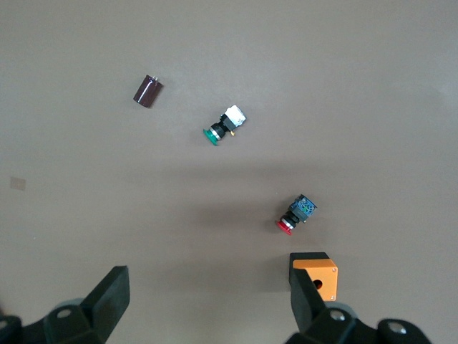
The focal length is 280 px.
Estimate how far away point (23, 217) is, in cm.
55.6
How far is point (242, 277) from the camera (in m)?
0.58
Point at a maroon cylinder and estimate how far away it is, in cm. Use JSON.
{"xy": [150, 87], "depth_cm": 49.0}
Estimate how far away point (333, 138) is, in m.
0.53
